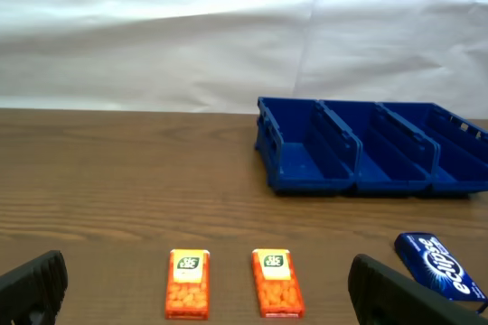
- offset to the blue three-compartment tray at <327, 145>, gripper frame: right 16 centimeters, then down 9 centimeters, then forward 32 centimeters
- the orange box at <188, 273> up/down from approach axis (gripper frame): down 13 centimeters
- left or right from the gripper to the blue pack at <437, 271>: right
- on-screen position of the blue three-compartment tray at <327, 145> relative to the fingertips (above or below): above
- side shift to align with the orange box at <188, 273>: left 2 centimeters
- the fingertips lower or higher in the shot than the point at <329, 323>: higher
